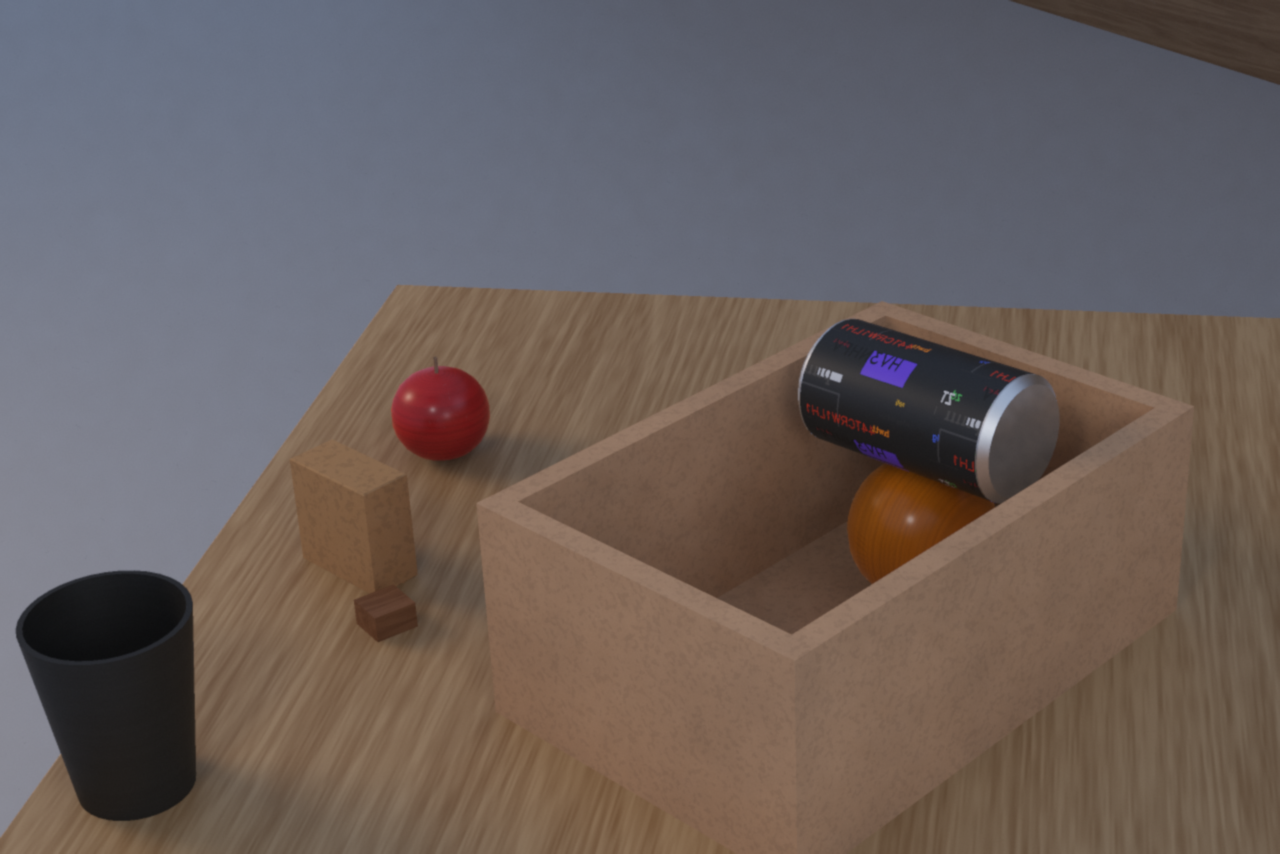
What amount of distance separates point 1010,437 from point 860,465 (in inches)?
7.02

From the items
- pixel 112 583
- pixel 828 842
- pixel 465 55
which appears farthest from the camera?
pixel 465 55

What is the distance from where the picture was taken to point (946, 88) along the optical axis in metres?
3.83

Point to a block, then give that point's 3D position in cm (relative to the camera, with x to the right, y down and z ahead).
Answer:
(385, 613), at (-13.4, 9.8, 110.5)

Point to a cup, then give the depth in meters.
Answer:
(121, 699), 0.943 meters

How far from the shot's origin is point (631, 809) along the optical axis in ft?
3.20

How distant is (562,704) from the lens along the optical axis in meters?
1.00

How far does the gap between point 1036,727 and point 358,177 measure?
2.69 meters

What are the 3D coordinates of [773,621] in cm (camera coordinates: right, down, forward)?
(7.0, 10.2, 110.4)

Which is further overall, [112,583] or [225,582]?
[225,582]

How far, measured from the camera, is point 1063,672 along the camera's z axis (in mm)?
1034

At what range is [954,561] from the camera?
92.9cm

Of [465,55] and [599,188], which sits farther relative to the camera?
[465,55]

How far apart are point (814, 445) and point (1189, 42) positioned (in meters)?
3.01

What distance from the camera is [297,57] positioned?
4.17 m

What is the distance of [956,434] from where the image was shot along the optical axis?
101.4 cm

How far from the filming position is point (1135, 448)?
3.335ft

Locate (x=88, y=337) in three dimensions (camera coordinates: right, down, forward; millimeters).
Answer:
(-795, -129, 3029)

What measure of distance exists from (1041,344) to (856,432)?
1.211ft
